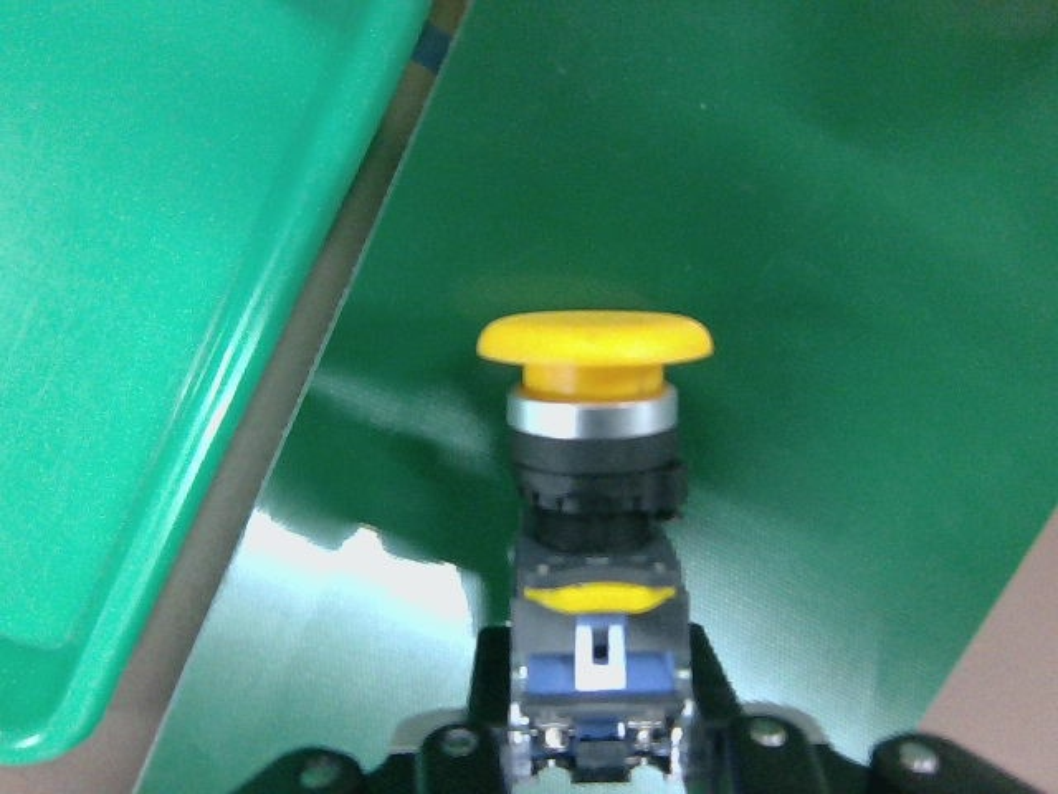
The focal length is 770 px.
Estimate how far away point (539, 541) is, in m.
0.12
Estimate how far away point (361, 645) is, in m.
0.16
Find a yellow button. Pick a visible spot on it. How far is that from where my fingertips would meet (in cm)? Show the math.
Where the fingertips would meet: at (588, 674), depth ≈ 16.0 cm
Yellow button: at (582, 356), depth ≈ 11.8 cm
Ahead = object depth - fingertip depth = 11.8 - 16.0 = -4.2 cm
Right of the fingertips ≈ -0.4 cm
Down from the fingertips ≈ -6.4 cm
Distance = √(ahead² + right² + down²) = √((-4.2)² + (-0.4)² + (-6.4)²) = 7.7 cm
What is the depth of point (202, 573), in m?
0.23
